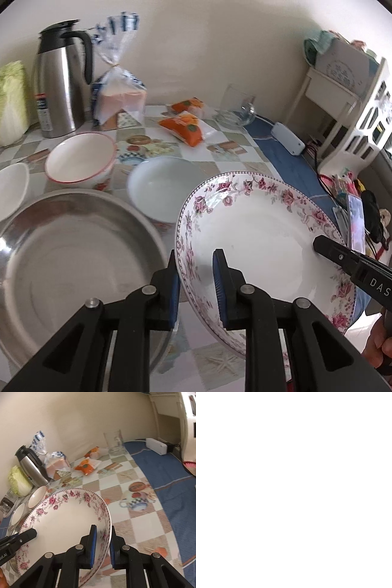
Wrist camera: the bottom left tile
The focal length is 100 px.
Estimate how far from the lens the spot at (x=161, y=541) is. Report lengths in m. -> roughly 0.157 m
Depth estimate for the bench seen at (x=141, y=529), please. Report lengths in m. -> roughly 0.195 m
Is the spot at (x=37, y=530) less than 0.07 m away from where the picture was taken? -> nope
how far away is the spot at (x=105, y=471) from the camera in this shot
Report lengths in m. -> roughly 0.392 m
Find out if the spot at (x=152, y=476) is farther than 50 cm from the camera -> nope
